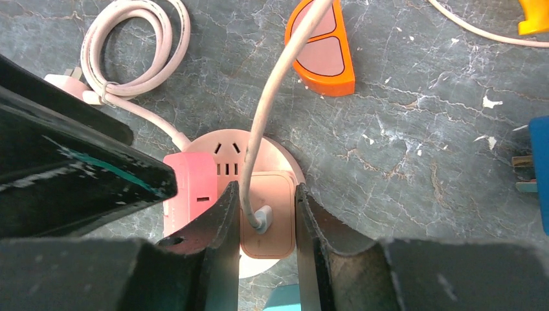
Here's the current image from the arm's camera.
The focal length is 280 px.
Q1. Is the distance from the camera to the spot at (251, 239) greater than the distance to the spot at (305, 111)? Yes or no?
A1. no

Q2. Is the distance from the camera to the spot at (393, 154) greater than the distance to the spot at (51, 21)? Yes or no?
A2. no

Q3. Is the distance from the camera to the spot at (153, 196) greater than the distance to the spot at (271, 230)? Yes or no?
A3. no

Q4. depth from camera for the spot at (122, 187)
Tell me briefly.
A4. Seen from the camera, the spot at (122, 187) lies at a depth of 4.0 inches.

Q5. Estimate the distance that separates the spot at (305, 111) and the spot at (393, 154). Tell me briefly.
A5. The spot at (393, 154) lies at a distance from the spot at (305, 111) of about 2.7 inches.

Q6. What's the distance between the spot at (122, 187) and the spot at (153, 196)? Tell me briefly.
A6. The estimated distance from the spot at (153, 196) to the spot at (122, 187) is 0.5 inches.

